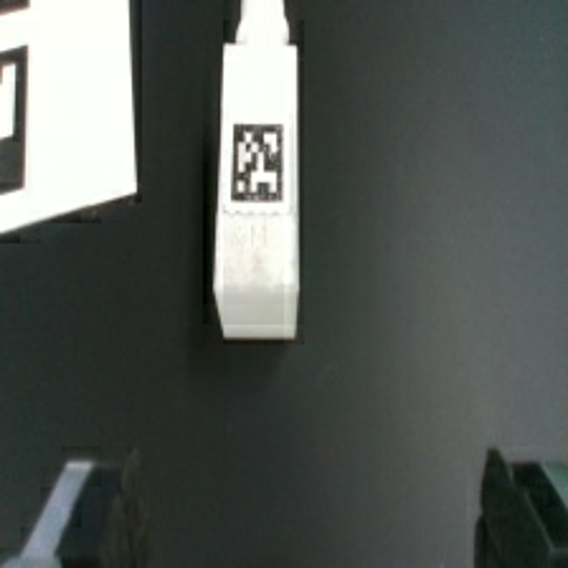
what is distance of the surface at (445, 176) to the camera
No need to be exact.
Maybe 190 mm.
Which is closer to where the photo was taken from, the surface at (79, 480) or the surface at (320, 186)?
The surface at (79, 480) sits closer.
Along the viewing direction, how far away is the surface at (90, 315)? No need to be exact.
Approximately 170 mm.
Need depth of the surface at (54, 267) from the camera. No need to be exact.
175 mm or so.
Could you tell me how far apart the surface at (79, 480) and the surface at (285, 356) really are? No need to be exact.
100 mm
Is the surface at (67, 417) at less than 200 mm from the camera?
yes
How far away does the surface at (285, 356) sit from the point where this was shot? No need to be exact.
Maybe 168 mm.
